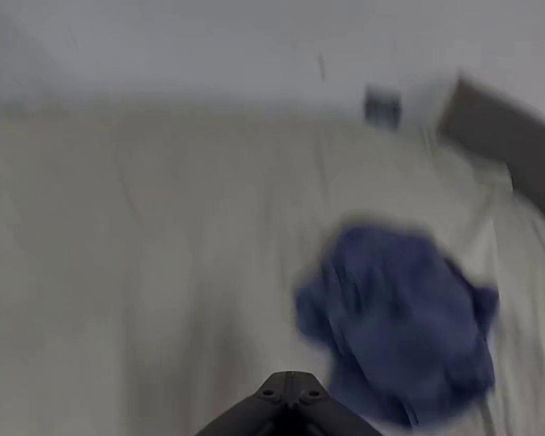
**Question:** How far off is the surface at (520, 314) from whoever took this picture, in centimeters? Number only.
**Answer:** 36.9

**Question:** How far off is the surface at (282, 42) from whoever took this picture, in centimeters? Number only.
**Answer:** 97.6

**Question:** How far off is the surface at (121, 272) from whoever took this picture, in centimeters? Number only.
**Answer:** 32.0

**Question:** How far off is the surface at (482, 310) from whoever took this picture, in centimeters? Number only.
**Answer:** 34.9

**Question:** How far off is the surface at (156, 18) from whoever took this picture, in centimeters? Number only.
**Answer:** 84.6

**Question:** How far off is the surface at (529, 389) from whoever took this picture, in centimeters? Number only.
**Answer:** 26.2

